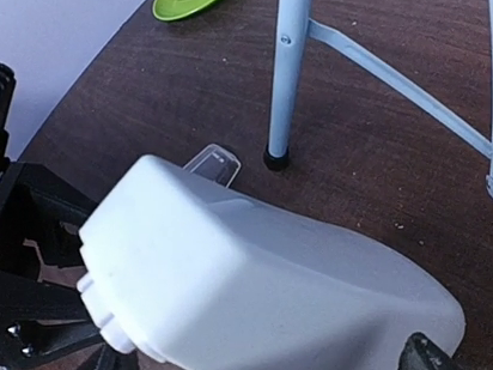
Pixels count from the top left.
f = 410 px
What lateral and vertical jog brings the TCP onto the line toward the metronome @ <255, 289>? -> Go 0.2cm left and 3.7cm up.
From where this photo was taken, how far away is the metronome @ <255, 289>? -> Maybe 6.7cm.
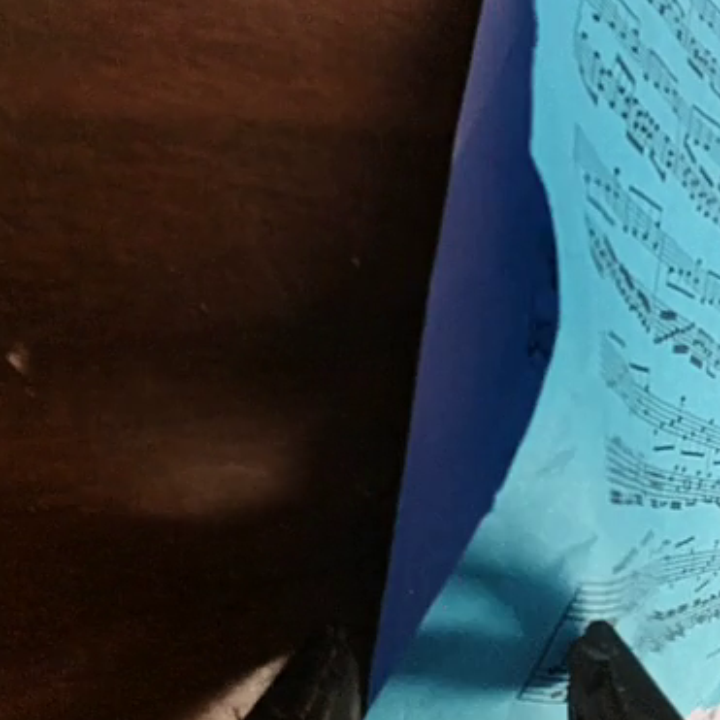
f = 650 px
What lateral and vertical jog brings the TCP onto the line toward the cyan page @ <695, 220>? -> Go 6.2cm right and 4.0cm up.
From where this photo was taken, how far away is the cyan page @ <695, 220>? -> Maybe 16.9cm.
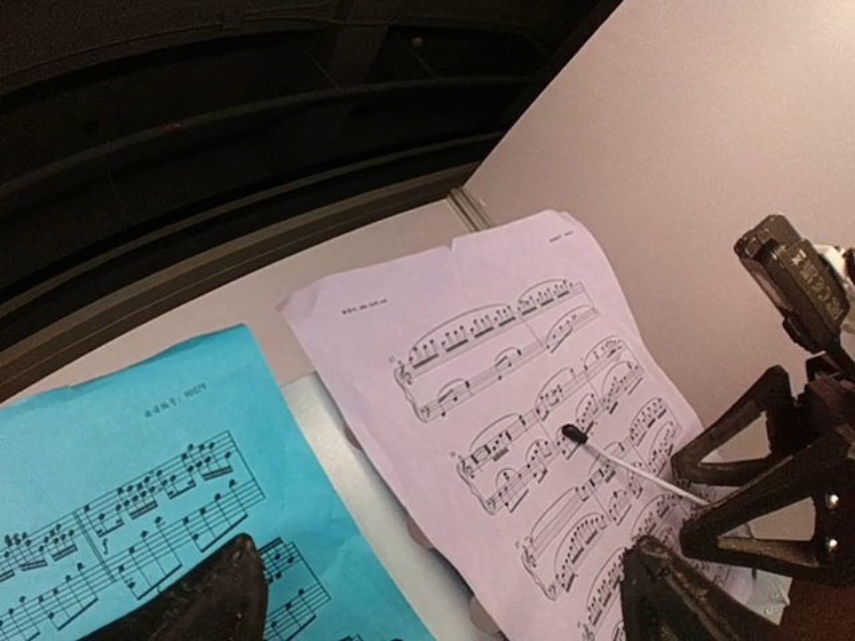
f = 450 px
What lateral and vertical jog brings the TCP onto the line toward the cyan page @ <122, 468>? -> Go 9.0cm left and 1.1cm up.
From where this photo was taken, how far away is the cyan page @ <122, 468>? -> Maybe 10.1cm.
